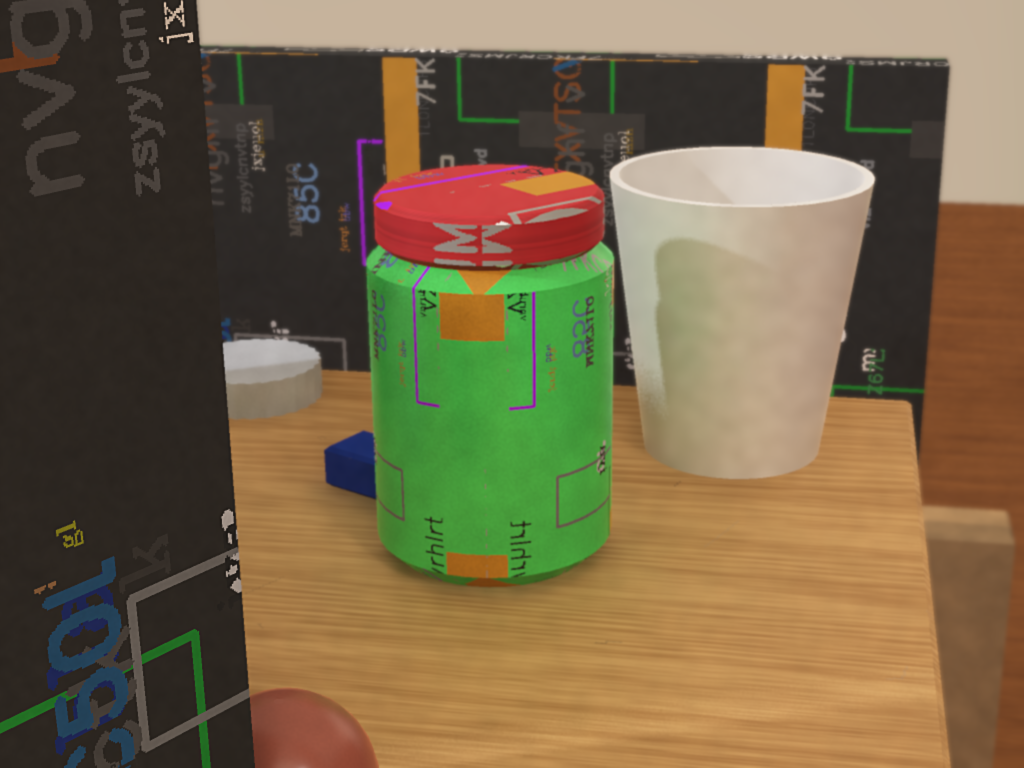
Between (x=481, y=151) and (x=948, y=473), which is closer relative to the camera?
(x=481, y=151)

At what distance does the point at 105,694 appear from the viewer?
0.284m

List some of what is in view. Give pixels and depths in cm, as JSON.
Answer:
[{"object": "cap", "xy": [270, 377], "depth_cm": 60.1}]

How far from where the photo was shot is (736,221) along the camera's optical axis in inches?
19.79

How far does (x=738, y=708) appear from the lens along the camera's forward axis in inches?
16.22

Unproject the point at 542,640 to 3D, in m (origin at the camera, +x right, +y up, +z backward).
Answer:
(0.008, -0.069, -0.445)

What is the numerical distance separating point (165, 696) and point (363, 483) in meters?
0.239

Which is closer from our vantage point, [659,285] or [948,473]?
[659,285]

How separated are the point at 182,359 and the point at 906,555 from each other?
277 millimetres

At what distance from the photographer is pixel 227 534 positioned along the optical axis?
0.976 feet

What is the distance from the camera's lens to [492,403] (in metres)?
0.449

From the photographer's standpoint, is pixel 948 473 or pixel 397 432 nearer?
pixel 397 432

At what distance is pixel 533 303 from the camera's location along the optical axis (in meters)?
0.441

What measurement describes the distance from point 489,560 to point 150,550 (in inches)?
7.48

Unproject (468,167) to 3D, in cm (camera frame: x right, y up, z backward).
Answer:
(-1.3, 6.4, -48.9)

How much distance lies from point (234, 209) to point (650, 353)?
25.1cm

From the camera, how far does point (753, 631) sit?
449 millimetres

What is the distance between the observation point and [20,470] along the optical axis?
0.260m
